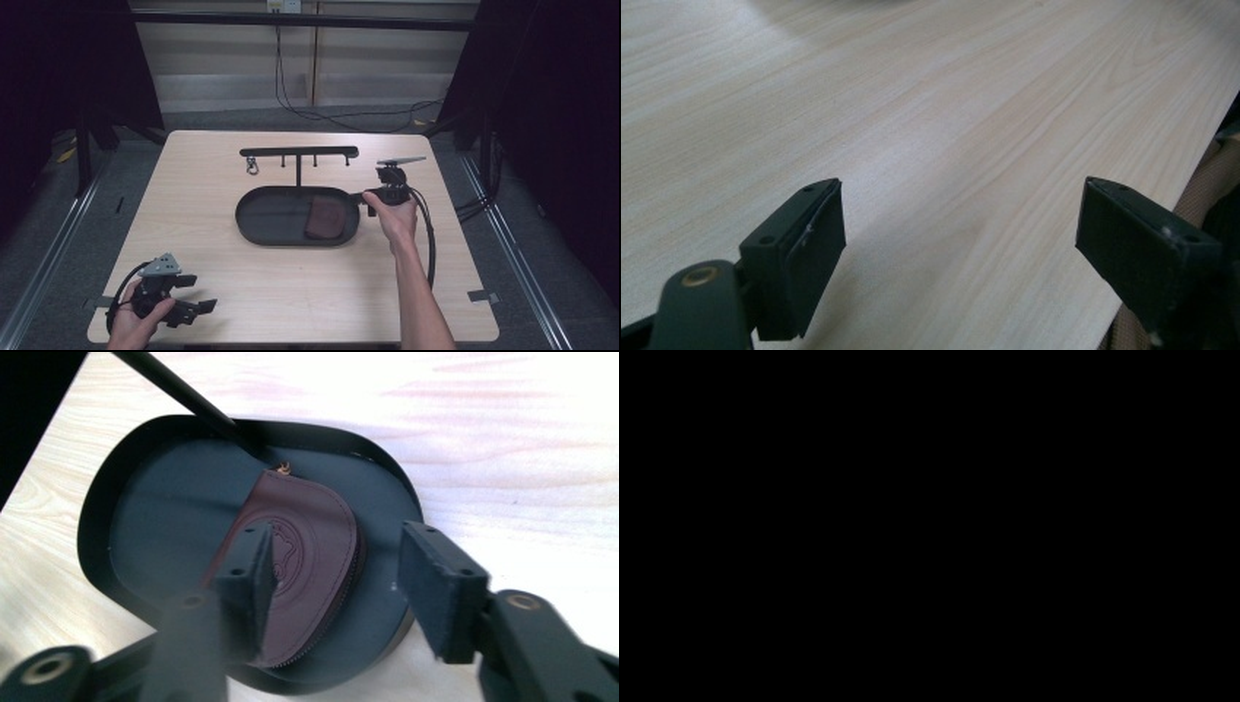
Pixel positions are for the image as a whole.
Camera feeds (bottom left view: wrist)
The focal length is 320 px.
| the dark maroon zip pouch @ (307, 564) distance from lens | 17.0 centimeters |
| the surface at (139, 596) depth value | 25.9 centimeters |
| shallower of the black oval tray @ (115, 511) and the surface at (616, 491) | The surface at (616, 491) |
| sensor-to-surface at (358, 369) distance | 23.4 centimeters |
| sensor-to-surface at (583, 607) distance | 13.8 centimeters |
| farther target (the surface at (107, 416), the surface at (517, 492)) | The surface at (107, 416) |
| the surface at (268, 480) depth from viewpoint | 19.5 centimeters |
